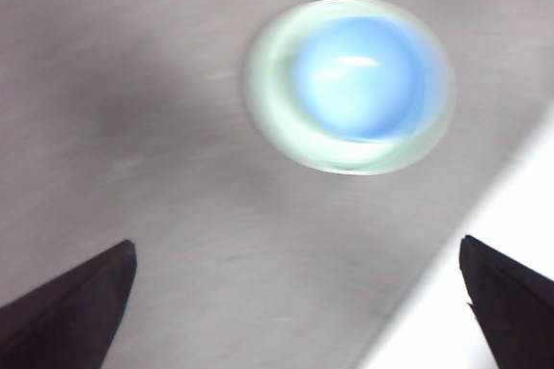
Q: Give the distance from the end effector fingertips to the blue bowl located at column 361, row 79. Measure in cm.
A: 38.4 cm
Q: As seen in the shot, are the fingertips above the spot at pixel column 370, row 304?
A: yes
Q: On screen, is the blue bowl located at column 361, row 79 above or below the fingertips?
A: above
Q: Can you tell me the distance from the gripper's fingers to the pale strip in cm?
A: 41.0 cm
